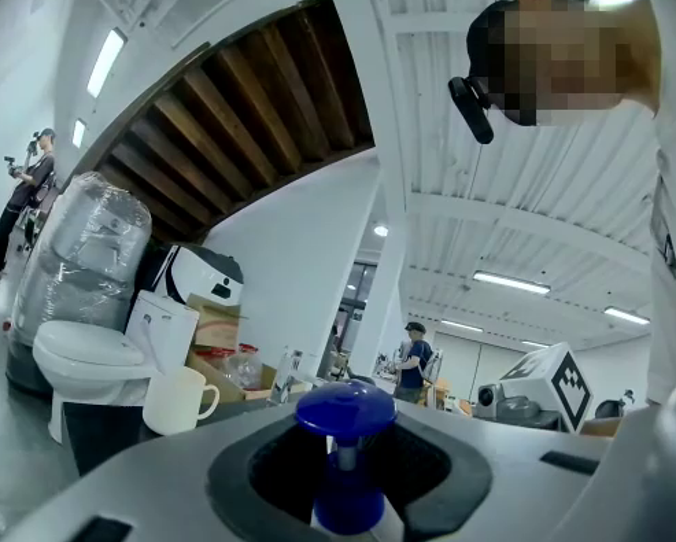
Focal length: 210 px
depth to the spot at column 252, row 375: 116 centimeters
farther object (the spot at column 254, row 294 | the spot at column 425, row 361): the spot at column 425, row 361
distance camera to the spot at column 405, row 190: 198 centimeters
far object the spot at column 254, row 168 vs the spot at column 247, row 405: the spot at column 254, row 168
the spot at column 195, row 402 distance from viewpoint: 24 centimeters
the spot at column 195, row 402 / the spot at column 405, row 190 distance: 219 centimeters
